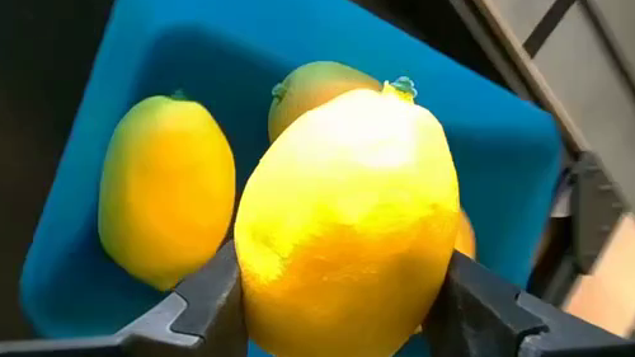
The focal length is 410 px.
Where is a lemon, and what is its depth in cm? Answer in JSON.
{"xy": [348, 230], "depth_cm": 7.8}
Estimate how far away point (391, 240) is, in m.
0.078
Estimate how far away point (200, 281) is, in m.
0.079
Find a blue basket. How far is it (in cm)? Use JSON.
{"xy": [90, 200], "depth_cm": 13.1}
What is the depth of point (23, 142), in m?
0.161
